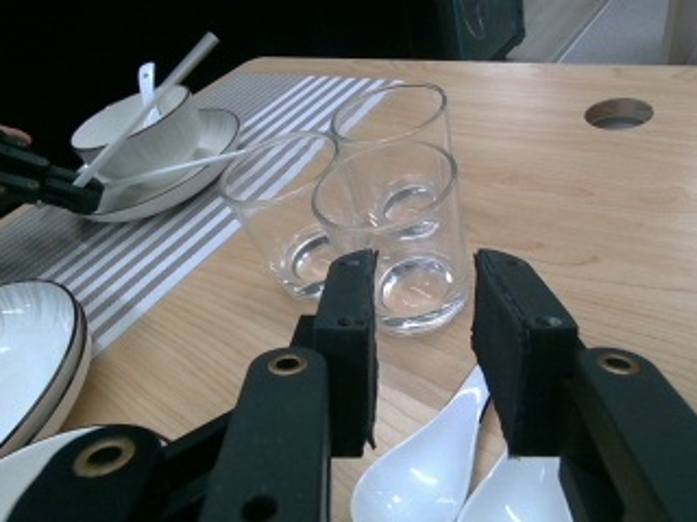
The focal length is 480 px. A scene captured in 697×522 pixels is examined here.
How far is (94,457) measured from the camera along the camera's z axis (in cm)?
5.8

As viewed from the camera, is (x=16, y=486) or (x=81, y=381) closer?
(x=16, y=486)

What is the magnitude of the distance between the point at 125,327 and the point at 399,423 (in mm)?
220

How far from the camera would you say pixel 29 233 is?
505 millimetres

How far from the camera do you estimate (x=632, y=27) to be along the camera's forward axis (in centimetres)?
187.0

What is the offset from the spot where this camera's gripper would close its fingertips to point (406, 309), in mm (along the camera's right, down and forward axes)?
(13, 20, 139)

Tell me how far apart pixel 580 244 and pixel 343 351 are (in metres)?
0.246

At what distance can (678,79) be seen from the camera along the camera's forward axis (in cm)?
37.0

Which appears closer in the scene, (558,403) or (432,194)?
(558,403)

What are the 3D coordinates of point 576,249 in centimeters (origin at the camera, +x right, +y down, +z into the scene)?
(13.7, -0.7, 27.3)

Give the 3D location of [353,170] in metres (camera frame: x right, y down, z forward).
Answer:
(0.004, -0.050, 0.262)

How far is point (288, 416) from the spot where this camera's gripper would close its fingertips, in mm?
59

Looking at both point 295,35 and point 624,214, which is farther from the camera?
point 295,35

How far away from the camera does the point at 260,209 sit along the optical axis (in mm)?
256

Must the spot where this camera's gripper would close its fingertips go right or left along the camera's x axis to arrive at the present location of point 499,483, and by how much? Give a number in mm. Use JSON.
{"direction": "right", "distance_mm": 43}

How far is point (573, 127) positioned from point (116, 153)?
37.8 cm

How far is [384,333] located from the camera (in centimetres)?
27.2

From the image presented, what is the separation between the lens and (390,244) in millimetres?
213

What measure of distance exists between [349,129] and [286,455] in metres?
0.281

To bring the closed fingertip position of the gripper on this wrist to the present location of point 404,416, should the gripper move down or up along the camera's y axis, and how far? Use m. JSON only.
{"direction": "down", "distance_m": 0.070}

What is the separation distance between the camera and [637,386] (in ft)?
0.193

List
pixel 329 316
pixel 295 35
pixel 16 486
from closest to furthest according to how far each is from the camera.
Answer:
1. pixel 329 316
2. pixel 16 486
3. pixel 295 35

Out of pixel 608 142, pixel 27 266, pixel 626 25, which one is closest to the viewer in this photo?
pixel 608 142

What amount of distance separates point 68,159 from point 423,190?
2.575 ft

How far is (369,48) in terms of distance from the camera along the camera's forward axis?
1491mm

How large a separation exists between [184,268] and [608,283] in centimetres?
30.0

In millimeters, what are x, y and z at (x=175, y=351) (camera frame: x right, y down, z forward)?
(-111, 58, 315)
